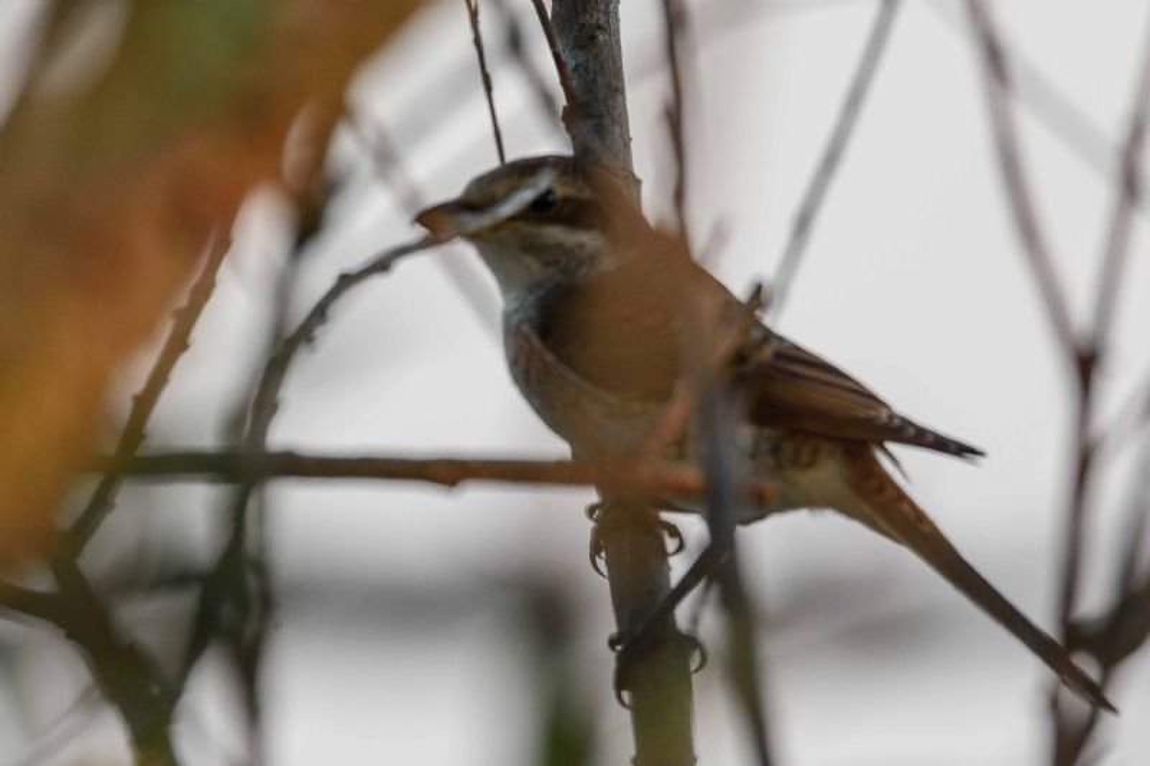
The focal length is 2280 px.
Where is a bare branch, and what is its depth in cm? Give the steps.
Pixel: (429, 473)
Endpoints: (95, 462), (774, 490)
Size in pixels = sqrt((774 - 95)^2 + (490 - 462)^2) = 680 px
Real size: about 14.0 cm
Distance = focal length * real size / size in pixels = 2280 * 14.0 / 680 = 46.9 cm
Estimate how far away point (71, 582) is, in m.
0.462
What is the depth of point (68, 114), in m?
0.382
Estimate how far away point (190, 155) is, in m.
0.392
